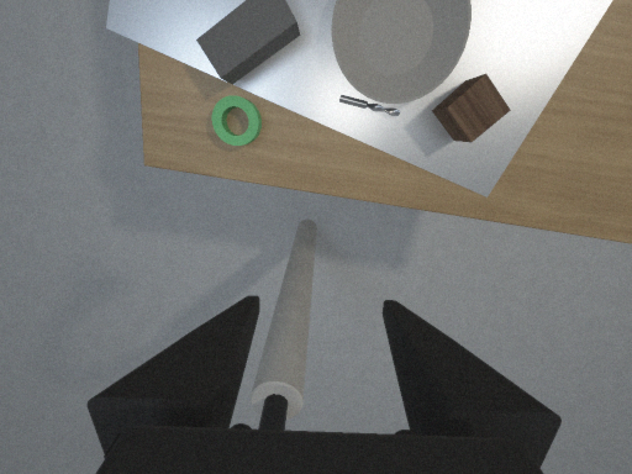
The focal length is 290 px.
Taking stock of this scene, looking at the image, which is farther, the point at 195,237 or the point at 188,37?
the point at 195,237

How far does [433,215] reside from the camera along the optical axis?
1.31m

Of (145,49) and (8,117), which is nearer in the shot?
(145,49)

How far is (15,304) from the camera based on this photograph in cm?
155.0

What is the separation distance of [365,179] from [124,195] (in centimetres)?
134.1

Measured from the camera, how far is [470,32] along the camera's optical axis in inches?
12.45

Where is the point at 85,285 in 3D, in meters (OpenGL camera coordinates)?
(-1.189, -0.252, -1.497)

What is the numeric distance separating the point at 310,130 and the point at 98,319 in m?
1.78

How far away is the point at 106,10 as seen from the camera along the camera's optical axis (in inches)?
42.46

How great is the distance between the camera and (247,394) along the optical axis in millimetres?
1727

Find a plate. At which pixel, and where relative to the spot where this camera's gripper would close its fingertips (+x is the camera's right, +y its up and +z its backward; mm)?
[399,45], offset (89, 241, -192)

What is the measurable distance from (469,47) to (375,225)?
1034 millimetres

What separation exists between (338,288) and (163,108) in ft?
4.00

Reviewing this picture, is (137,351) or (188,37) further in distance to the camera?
(137,351)

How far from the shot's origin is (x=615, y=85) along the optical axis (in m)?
0.33

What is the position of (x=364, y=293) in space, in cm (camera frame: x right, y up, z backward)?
(24.6, -28.4, -146.4)

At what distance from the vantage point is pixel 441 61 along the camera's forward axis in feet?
1.03

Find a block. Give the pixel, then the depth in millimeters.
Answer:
[248,37], 287 millimeters

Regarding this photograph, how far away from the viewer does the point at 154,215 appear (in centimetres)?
135.3
